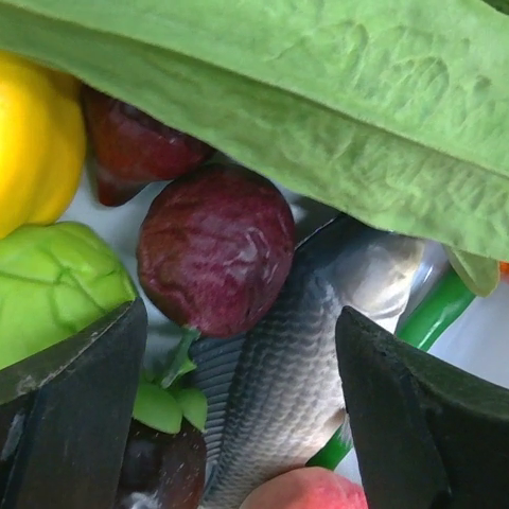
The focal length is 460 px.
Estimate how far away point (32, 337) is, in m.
0.128
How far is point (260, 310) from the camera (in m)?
0.153
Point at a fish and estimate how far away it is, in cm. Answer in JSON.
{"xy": [266, 373], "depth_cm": 18.0}
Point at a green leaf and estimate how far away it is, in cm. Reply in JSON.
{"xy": [475, 267], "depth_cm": 16.2}
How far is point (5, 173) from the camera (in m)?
0.119
